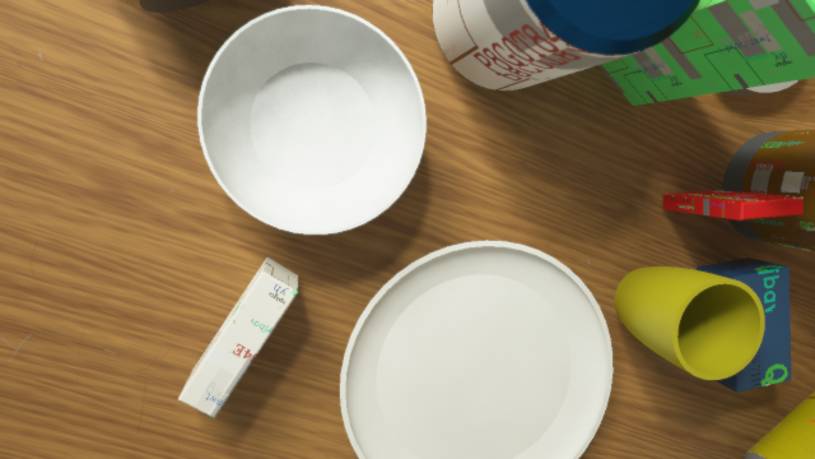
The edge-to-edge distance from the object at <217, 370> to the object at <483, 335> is 4 centimetres.
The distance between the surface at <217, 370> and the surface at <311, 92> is 13 centimetres.
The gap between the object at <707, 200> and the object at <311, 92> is 15 centimetres.
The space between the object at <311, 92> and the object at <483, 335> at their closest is 4 centimetres.
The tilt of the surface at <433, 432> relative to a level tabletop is 0°.
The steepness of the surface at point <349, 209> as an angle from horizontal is 61°.
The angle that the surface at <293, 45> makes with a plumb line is 39°.
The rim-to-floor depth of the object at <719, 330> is 5 centimetres.
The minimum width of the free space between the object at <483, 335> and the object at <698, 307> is 1 centimetre.
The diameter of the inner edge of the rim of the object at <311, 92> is 9 centimetres.
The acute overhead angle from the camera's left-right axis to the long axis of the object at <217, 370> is 56°.
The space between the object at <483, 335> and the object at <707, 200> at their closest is 6 centimetres.
